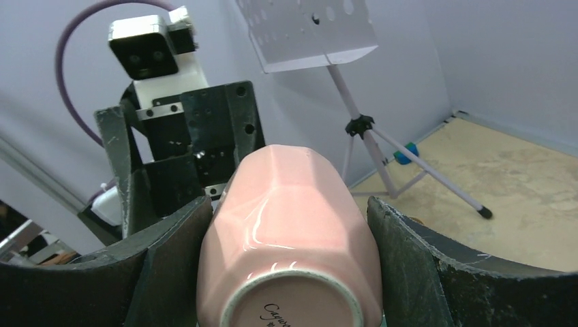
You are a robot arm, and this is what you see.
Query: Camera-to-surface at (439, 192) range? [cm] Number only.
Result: 71.7
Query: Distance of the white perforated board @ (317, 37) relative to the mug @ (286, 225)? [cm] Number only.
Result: 45.8
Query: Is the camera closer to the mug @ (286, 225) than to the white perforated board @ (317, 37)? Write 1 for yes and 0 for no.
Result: 1
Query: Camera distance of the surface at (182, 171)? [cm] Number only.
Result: 25.5
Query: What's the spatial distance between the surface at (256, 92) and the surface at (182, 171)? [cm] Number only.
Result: 55.0
